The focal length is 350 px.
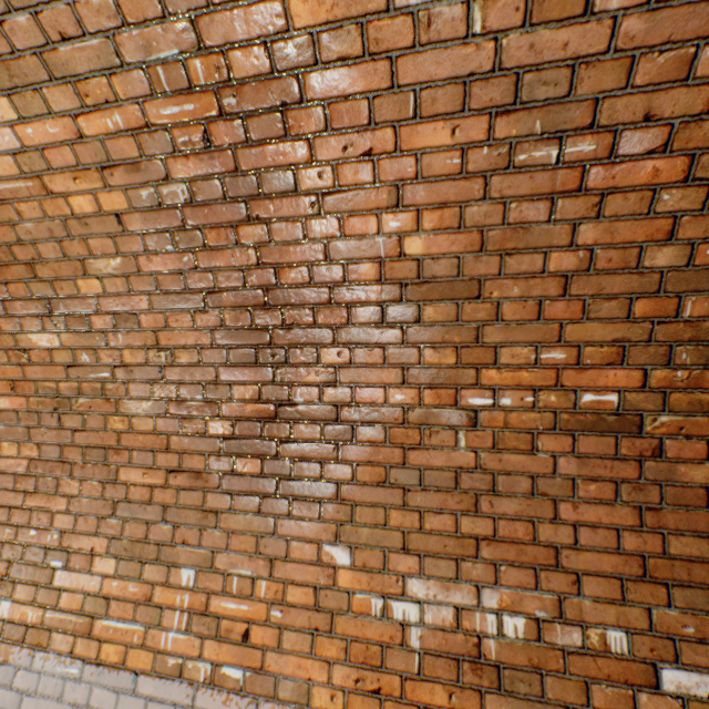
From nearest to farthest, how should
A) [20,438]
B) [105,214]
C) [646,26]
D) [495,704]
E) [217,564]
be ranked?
[646,26], [495,704], [105,214], [217,564], [20,438]

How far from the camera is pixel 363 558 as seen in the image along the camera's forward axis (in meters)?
1.61

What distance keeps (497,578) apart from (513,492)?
0.36m

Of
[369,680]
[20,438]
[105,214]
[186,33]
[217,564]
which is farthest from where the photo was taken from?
[20,438]

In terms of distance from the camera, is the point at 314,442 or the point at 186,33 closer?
the point at 186,33

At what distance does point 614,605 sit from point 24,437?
10.1 ft

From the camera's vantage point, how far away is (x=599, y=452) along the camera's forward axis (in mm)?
1452

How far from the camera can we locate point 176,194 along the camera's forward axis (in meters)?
1.50

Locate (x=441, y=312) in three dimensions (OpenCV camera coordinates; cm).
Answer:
(37, -17, 149)

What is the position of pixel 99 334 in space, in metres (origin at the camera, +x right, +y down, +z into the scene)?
(-1.36, -0.11, 1.88)

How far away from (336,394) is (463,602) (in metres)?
1.03

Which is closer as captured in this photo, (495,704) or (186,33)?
(186,33)

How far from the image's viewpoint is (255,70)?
3.93ft

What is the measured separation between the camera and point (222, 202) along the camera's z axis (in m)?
1.48

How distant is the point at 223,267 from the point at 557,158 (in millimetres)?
1375

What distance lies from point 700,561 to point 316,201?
2.04 meters

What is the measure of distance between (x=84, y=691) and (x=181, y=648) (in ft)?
1.78

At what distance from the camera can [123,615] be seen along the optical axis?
1.78 metres

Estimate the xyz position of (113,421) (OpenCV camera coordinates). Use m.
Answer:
(-1.33, 0.37, 1.96)

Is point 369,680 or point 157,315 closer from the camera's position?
point 369,680

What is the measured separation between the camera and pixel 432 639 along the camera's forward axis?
149cm

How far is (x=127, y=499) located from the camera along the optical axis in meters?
1.92

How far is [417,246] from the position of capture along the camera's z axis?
55.7 inches
